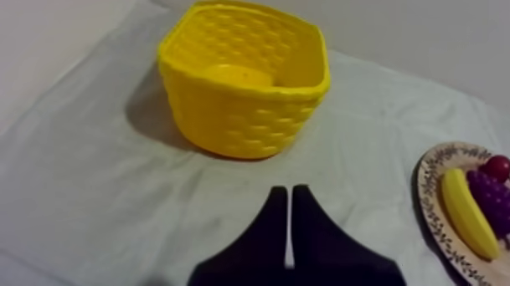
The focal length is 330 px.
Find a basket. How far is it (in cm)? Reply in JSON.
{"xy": [243, 63], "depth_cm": 52.3}
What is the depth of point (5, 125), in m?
0.299
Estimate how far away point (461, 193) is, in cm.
36.9
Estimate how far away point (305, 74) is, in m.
0.443
